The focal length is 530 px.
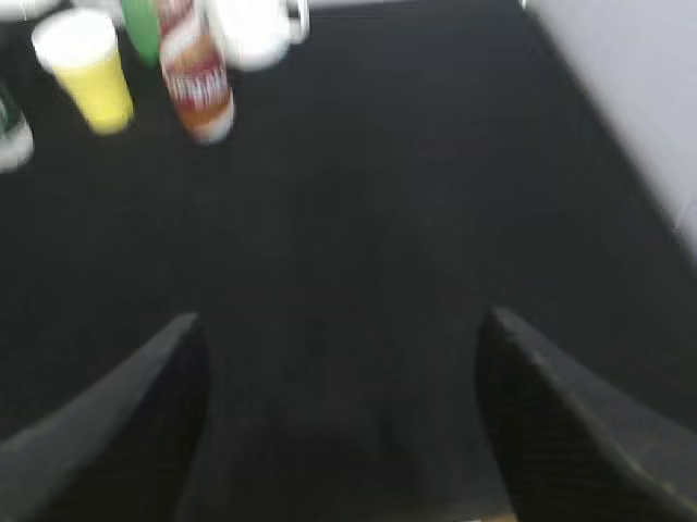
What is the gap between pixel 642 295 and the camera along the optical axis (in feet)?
1.27

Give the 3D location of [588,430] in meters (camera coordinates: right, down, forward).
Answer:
(0.032, 0.026, 0.073)

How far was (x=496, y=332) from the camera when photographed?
10.4cm

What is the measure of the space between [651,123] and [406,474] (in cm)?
35.9

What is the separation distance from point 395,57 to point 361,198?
0.20 meters

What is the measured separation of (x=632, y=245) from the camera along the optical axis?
0.41 meters

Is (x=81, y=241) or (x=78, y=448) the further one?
(x=81, y=241)

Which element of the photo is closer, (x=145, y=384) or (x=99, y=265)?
(x=145, y=384)

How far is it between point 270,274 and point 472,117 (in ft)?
0.80

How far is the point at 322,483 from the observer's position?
33.0 centimetres

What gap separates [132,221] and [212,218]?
7.2cm

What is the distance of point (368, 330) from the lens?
0.39m

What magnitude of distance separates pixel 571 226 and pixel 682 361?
0.12 metres

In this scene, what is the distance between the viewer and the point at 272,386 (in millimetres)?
369

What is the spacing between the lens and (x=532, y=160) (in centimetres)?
47.0

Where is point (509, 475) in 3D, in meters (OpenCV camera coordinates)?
(0.028, 0.042, 0.097)

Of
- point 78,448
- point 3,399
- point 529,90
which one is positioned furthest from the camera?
point 529,90

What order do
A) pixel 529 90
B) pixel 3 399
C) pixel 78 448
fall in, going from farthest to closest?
pixel 529 90 > pixel 3 399 > pixel 78 448

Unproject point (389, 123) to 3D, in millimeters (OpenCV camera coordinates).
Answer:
(37, -114, 514)

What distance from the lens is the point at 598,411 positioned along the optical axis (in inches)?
2.97

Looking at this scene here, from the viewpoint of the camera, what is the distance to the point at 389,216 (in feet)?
1.47

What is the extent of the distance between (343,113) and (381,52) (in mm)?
104

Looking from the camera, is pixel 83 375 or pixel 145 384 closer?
pixel 145 384
